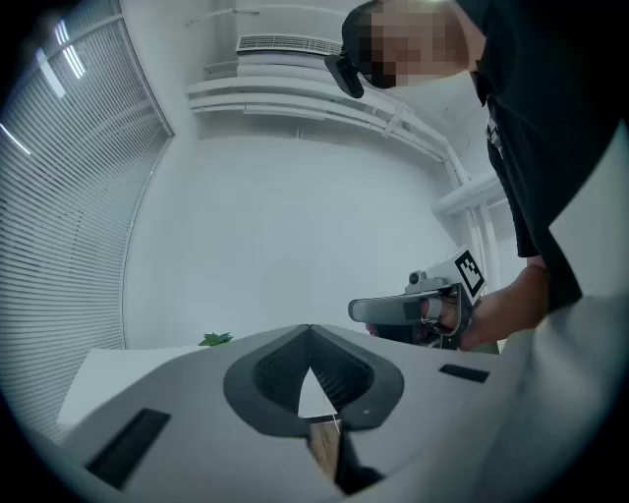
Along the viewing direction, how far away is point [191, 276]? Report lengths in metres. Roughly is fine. approximately 0.92 m
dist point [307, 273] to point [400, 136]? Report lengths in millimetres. approximately 1905 mm
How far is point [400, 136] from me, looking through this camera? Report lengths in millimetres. approximately 1356 mm
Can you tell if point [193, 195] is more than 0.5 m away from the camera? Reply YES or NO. YES
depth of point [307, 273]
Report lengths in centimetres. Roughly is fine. approximately 109 cm
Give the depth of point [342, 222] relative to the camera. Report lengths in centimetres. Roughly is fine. approximately 125 cm
